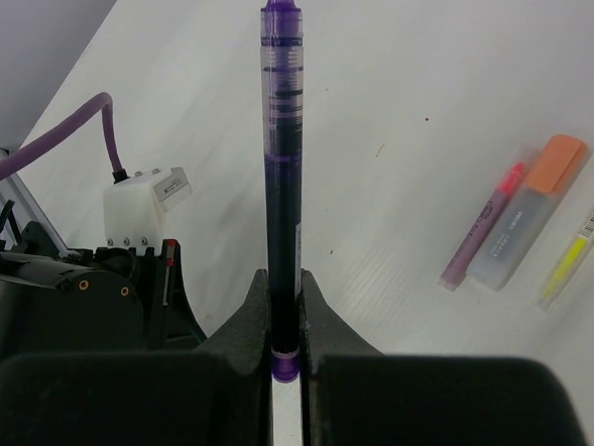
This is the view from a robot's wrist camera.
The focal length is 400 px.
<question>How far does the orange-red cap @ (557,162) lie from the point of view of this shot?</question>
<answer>Approx. 27 centimetres</answer>
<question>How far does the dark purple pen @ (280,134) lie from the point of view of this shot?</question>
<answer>Approx. 9 centimetres</answer>
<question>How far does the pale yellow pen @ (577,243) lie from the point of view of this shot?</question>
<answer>Approx. 26 centimetres</answer>
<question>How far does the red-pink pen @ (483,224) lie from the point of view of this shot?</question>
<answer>Approx. 28 centimetres</answer>
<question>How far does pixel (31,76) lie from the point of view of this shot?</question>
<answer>Approx. 63 centimetres</answer>
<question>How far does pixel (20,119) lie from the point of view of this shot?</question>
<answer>Approx. 66 centimetres</answer>
